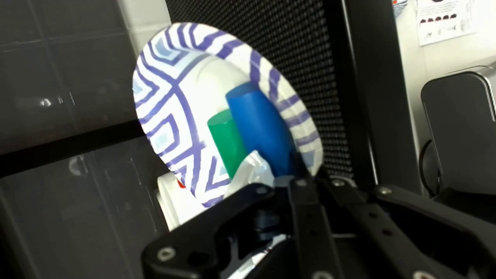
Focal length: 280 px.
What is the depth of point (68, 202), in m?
0.386
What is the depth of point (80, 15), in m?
0.384
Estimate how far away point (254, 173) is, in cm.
15.5
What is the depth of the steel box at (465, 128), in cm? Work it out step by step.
True span: about 23.8 cm
Edge pixels: (452, 74), (482, 194)
Span in the image = sqrt((482 - 452)^2 + (194 - 74)^2) = 124 px
Distance from the camera = focal length * true span / span in the image = 280 * 23.8 / 124 = 53.7 cm
